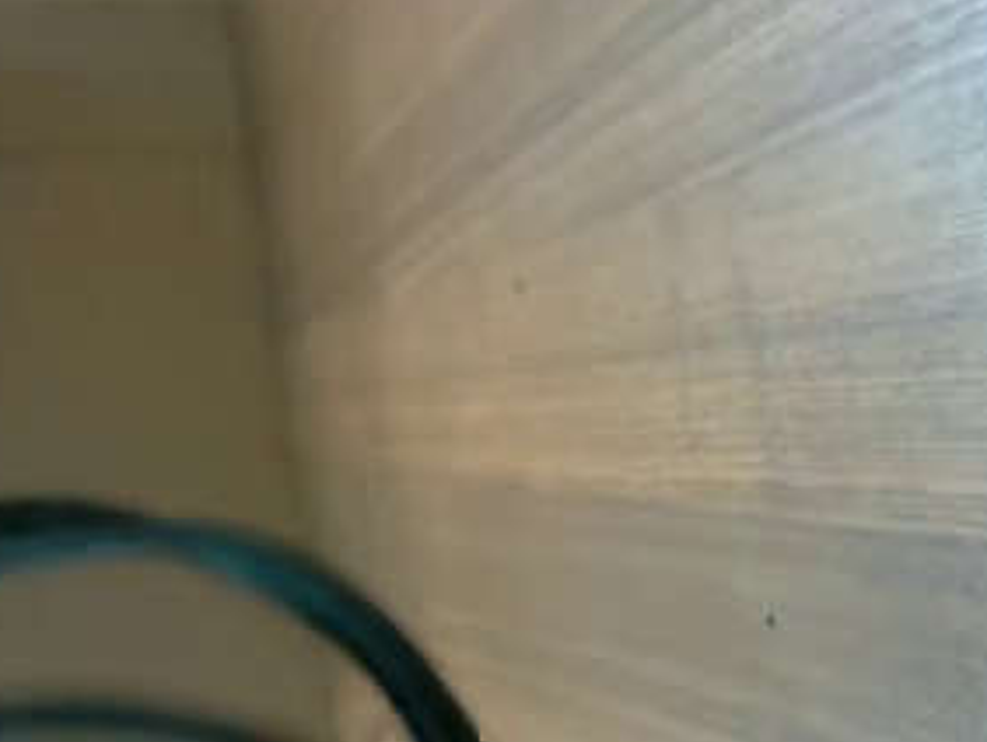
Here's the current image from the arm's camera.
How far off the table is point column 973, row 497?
0.000 m.
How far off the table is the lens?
0.203 m.
